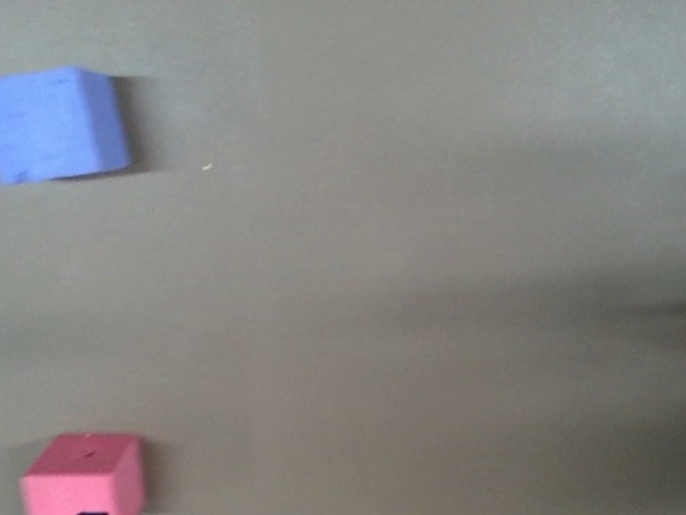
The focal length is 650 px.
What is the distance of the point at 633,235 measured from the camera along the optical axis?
0.454 metres

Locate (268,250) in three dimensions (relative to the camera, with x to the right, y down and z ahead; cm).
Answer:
(-5.1, -0.4, 45.0)

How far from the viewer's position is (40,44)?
41.9 cm

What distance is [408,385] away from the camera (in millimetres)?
472

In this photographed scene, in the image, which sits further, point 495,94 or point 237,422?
point 237,422

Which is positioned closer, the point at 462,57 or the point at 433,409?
the point at 462,57

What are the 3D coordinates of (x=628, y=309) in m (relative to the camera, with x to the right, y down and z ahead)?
(0.207, 0.038, 0.465)

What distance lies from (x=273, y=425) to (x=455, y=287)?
0.169 m

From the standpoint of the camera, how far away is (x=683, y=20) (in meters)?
0.427

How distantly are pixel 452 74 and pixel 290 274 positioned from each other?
0.171 m

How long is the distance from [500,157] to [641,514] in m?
0.309

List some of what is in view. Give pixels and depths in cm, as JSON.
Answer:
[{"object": "purple cube", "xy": [52, 124], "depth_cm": 37.4}, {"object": "red-pink cube", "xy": [84, 489], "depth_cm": 42.0}]

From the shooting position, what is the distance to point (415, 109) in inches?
17.05

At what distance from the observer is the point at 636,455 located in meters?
0.489

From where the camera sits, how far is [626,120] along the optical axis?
438 millimetres

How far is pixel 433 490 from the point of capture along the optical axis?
490 mm

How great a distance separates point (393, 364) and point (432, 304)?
5.2 centimetres

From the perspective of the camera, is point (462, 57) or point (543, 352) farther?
point (543, 352)
